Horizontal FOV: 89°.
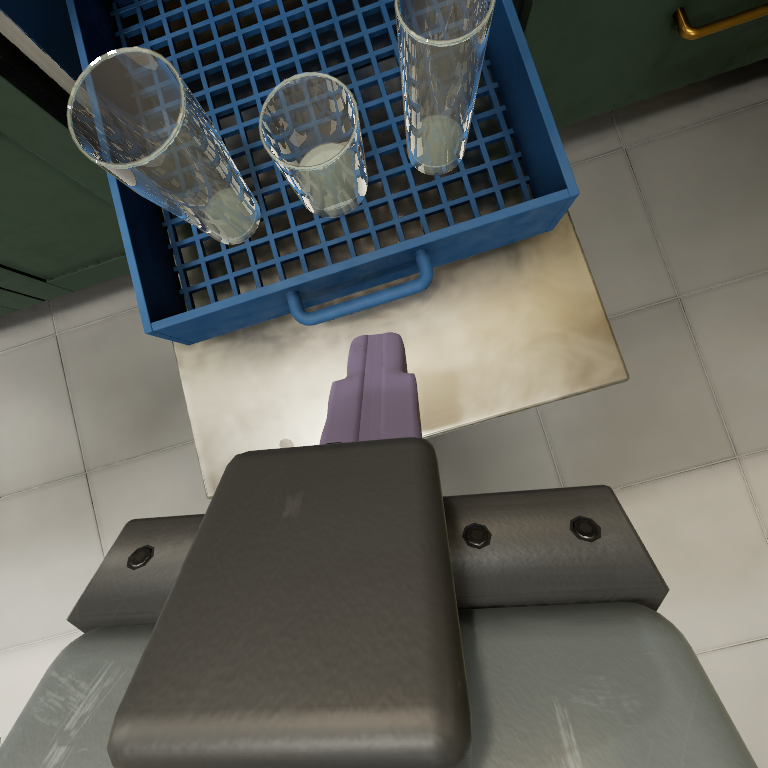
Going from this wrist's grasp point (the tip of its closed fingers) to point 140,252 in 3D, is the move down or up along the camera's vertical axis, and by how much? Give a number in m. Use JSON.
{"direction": "up", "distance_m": 0.114}

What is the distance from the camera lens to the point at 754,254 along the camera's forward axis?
705mm

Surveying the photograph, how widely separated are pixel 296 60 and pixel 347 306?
0.291 meters

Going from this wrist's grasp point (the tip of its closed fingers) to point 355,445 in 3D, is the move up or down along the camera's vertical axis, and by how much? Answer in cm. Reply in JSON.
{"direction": "down", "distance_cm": 1.7}

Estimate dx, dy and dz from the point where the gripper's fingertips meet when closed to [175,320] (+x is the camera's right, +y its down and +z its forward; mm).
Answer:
(-183, -48, 184)

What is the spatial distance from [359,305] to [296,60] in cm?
29.3

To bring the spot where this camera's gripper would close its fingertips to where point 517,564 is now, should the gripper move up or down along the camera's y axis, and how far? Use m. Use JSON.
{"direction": "down", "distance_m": 0.037}

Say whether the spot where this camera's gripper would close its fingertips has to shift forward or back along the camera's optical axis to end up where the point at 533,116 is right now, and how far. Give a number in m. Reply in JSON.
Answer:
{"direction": "forward", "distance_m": 0.179}

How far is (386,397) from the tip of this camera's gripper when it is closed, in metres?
0.045

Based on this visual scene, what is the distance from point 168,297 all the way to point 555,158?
1.232 ft

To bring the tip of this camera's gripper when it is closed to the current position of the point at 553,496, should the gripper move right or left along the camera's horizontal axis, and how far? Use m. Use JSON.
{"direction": "right", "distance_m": 0.032}

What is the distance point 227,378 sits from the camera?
1.423ft

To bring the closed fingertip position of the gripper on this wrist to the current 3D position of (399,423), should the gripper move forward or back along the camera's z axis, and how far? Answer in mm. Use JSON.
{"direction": "back", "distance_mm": 53}

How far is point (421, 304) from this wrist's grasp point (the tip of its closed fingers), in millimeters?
275

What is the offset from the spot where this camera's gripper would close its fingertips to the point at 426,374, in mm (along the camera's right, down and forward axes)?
(46, -2, 253)

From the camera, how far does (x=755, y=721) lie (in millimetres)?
658

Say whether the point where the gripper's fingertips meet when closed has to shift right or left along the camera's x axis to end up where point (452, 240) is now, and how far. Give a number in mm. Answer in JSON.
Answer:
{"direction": "right", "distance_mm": 61}

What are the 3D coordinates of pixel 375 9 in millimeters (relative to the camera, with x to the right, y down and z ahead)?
(-9, -395, 408)

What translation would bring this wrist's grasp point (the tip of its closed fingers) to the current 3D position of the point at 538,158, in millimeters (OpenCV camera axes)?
(141, -196, 192)

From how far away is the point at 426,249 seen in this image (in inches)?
13.24
